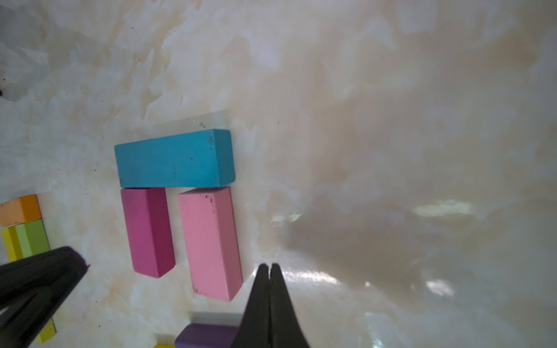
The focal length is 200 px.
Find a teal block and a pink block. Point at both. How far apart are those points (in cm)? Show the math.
Teal block: at (190, 160), depth ~ 11.0 cm
Pink block: at (206, 204), depth ~ 10.7 cm
Gap in the image plane ~ 2.5 cm
Depth gap = 11.0 - 10.7 = 0.3 cm
Straight-line distance = sqrt(gap in the image plane**2 + depth gap**2) = sqrt(2.5**2 + 0.3**2) = 2.5 cm
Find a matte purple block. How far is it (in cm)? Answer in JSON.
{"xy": [200, 335], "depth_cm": 13.5}
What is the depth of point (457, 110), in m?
0.074
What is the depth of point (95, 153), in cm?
17.4
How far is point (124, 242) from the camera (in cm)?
17.3
